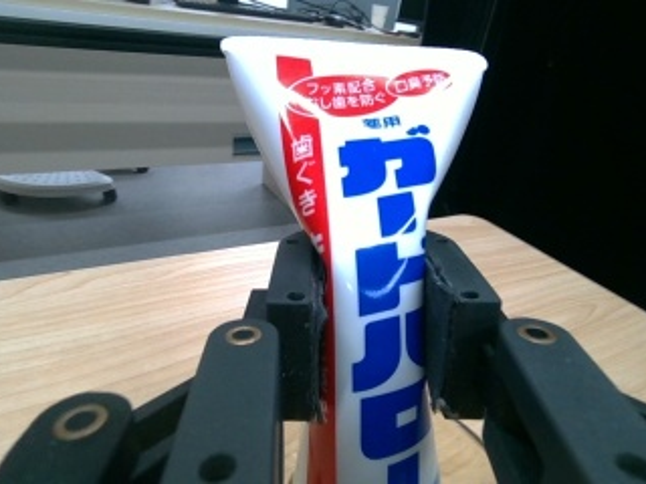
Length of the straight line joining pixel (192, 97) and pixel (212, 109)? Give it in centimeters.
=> ~7.0 cm
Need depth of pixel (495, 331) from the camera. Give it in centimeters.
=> It's about 7.7 cm away.
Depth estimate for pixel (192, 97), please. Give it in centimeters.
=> Its depth is about 126.4 cm.
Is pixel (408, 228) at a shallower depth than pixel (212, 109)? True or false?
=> true
